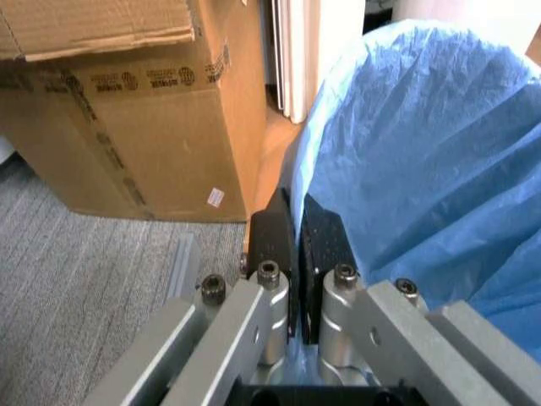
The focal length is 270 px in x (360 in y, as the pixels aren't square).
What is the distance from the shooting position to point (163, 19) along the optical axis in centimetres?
36.1

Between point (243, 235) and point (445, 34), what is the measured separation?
53.9 centimetres

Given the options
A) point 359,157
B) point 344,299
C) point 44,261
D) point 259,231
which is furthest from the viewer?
point 44,261

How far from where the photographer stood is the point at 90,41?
0.381 metres

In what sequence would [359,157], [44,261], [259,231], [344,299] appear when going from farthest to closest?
[44,261]
[359,157]
[259,231]
[344,299]

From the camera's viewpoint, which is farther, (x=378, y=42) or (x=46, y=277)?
(x=46, y=277)

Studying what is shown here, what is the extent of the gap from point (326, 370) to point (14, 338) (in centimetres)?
77.0

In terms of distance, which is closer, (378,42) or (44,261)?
(378,42)

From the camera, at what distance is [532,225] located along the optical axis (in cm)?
19.1

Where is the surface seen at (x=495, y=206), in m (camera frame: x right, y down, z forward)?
(0.173, 0.002, 0.203)

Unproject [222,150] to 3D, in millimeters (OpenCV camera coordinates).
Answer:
(-86, -77, 535)

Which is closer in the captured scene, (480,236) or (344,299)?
(344,299)

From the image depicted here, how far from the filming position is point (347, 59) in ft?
0.465

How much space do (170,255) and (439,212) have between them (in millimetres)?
574

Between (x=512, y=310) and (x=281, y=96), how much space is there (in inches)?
27.56

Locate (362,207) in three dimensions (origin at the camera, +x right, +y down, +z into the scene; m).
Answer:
(0.084, 0.003, 0.239)

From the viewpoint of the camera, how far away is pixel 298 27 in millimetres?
668

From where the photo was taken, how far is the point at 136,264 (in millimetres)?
651

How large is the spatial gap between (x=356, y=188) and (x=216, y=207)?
1.508 feet

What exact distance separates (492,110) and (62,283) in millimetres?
811

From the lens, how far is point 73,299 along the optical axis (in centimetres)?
62.1

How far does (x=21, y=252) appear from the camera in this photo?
2.298ft

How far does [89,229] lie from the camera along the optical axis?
28.23 inches
